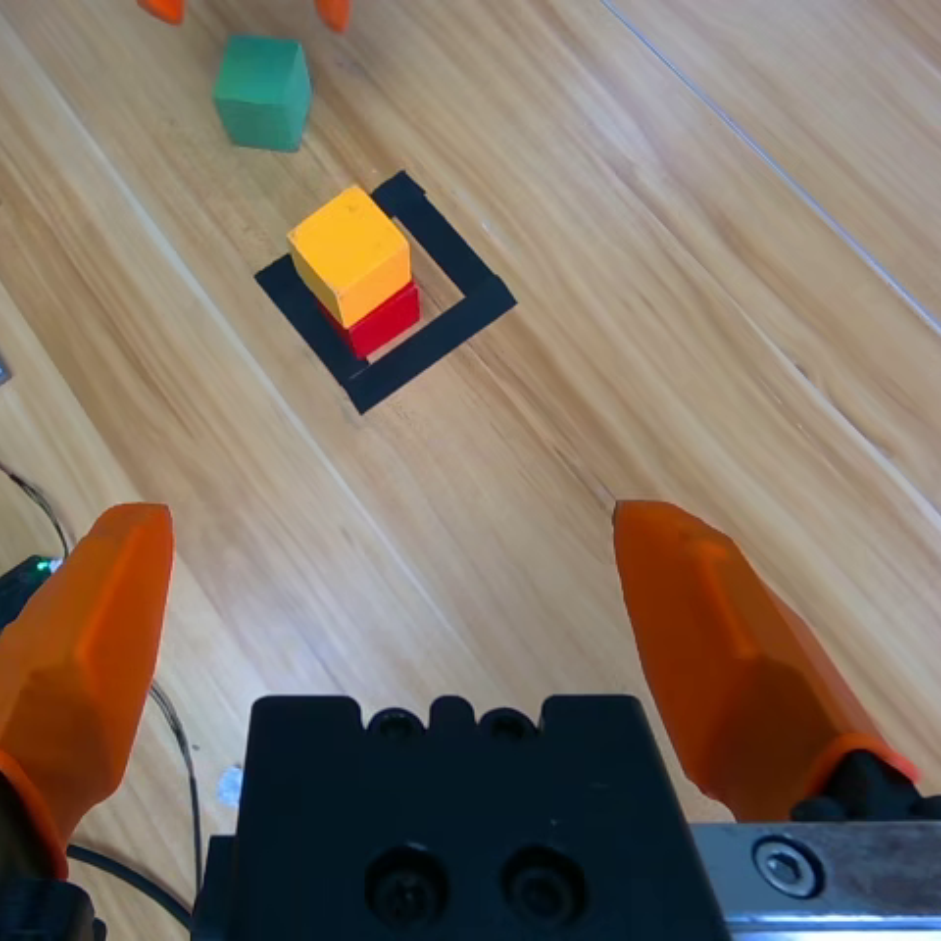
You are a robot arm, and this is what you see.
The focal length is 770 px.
If this photo were mirrored left to right, would the green cube seen at (261, 97) end up on the right half? -> Yes.
A person stands in front of the camera, facing it. Which of their hands, right or left, is nearer to the green cube seen at (261, 97)? -> Right.
